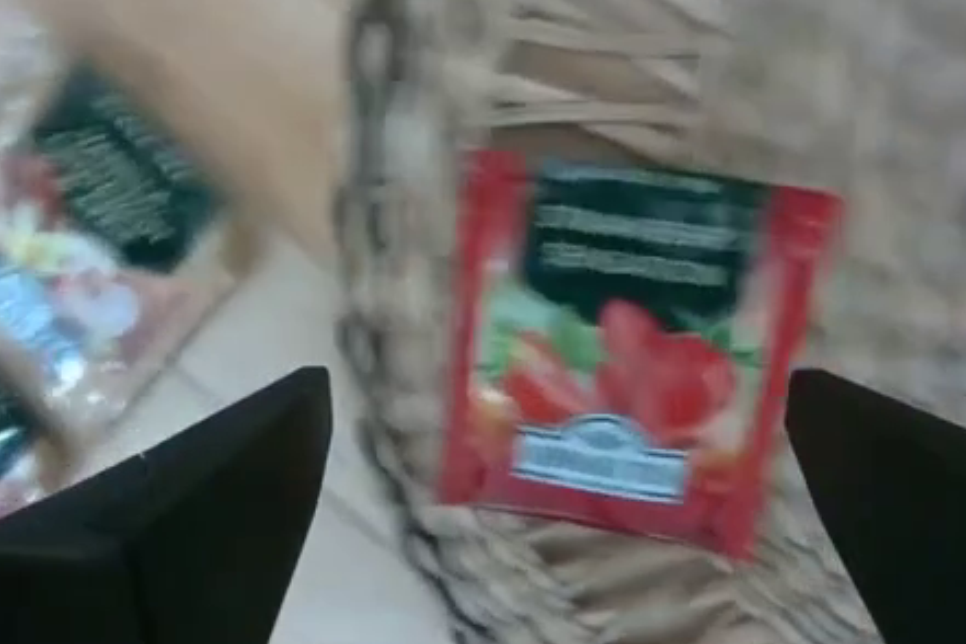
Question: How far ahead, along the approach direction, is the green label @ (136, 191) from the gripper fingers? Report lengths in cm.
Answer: Approx. 5.2 centimetres

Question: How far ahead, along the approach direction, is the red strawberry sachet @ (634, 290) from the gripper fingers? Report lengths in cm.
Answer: Approx. 2.7 centimetres

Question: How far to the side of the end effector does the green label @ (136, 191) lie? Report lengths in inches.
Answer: Left 3.4 inches

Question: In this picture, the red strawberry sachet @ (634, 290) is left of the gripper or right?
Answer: Right

